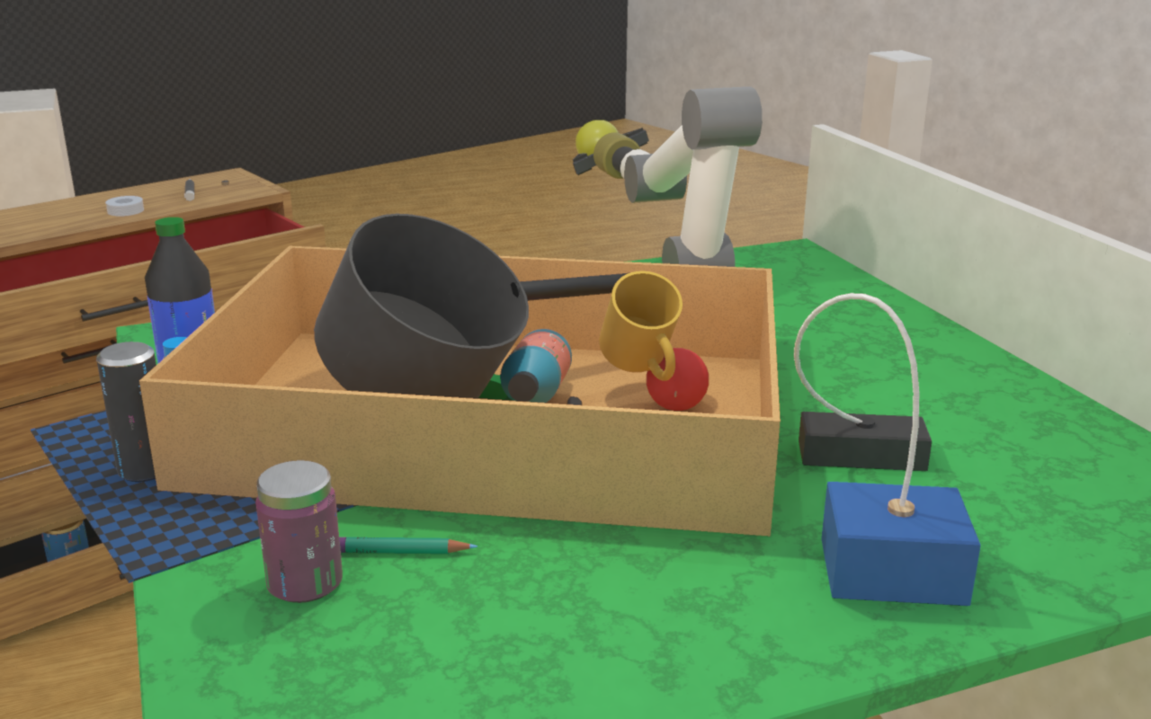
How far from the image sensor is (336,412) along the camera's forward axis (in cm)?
109.0

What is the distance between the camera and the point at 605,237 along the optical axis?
4.115 m

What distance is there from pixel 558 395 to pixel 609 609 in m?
0.401

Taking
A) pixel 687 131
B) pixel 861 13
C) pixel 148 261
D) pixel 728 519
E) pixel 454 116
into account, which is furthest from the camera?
pixel 454 116

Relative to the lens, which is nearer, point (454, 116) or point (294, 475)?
point (294, 475)

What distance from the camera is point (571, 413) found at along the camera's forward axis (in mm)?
1058

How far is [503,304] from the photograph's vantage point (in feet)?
4.207

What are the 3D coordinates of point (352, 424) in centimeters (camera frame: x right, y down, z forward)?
(-21.0, 6.1, 109.3)

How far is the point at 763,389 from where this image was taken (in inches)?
49.67

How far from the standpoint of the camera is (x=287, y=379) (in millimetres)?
1381

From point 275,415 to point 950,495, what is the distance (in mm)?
622

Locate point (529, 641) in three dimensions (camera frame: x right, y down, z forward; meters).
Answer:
(-0.038, 0.229, 0.945)

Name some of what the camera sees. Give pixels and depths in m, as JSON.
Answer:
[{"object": "pot", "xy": [432, 300], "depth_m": 1.335}, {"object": "bottle", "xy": [536, 367], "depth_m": 1.223}]

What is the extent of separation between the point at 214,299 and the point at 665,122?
3.894 m

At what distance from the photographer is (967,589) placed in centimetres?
98.0

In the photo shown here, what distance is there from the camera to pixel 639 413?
104.8cm

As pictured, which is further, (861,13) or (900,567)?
(861,13)

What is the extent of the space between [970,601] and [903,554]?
7.5 centimetres
